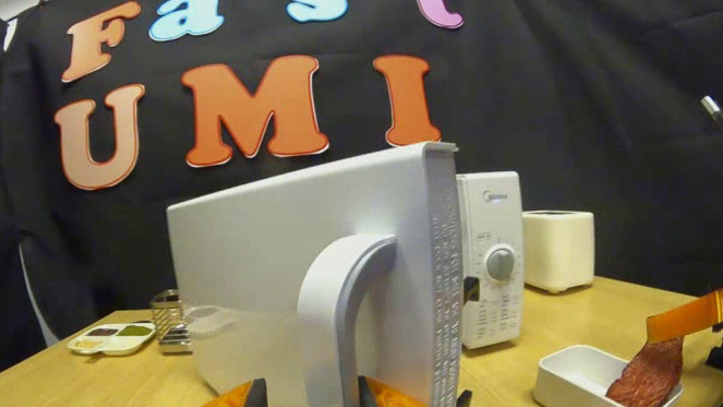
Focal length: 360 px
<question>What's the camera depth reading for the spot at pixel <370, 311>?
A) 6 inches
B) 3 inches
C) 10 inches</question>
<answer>A)</answer>
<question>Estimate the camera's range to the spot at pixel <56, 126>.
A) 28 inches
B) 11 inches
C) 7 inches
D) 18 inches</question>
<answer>A)</answer>
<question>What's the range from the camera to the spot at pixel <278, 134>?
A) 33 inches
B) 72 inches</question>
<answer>A)</answer>
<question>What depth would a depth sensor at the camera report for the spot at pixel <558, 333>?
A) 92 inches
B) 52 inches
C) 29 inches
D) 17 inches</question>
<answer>D)</answer>
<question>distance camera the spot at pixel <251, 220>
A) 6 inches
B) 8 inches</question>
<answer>B)</answer>
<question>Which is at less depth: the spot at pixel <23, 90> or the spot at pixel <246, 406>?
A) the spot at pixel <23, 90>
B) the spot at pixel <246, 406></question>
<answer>B)</answer>
